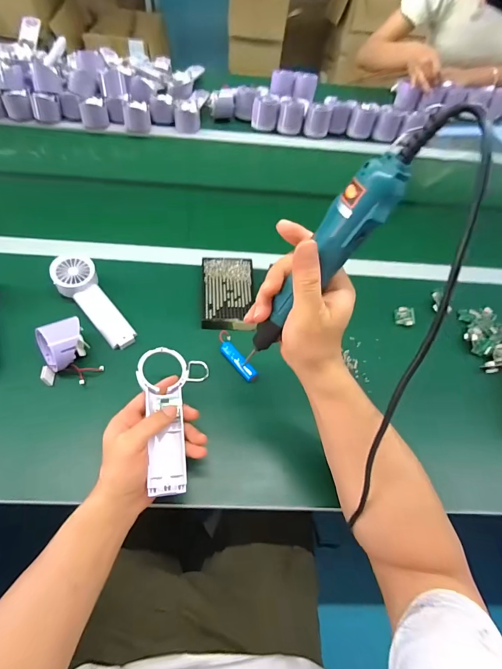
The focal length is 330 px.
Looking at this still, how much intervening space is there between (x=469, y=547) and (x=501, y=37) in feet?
5.44

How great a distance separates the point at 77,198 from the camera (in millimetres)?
1052

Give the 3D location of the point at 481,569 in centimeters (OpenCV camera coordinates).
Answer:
(74.6, 77.3, 111.6)

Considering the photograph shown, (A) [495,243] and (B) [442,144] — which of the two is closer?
(B) [442,144]

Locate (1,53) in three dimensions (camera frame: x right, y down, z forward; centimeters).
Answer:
(-66.7, -74.0, 85.9)

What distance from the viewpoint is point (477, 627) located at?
27.1cm

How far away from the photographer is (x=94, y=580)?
0.31 m

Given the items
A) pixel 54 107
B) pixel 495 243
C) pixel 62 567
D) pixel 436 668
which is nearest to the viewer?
pixel 436 668

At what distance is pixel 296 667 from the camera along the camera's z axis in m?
0.34

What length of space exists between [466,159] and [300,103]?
0.85m

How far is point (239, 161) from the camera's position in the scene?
961 millimetres

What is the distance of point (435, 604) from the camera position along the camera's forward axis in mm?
289

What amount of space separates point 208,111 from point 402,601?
1098 millimetres

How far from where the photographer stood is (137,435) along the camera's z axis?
0.33 m

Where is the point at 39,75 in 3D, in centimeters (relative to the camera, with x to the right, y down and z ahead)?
(-50.5, -60.7, 77.0)

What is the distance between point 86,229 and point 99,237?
5.0 cm

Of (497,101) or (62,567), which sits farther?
(497,101)

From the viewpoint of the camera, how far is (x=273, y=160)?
3.066ft

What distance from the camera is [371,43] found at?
3.739 feet

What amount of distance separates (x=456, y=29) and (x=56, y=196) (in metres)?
1.41

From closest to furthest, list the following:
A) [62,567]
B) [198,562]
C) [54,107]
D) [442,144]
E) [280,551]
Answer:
[62,567] < [280,551] < [198,562] < [54,107] < [442,144]

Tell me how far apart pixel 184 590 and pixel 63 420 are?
0.61 m

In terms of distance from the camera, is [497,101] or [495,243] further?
[495,243]
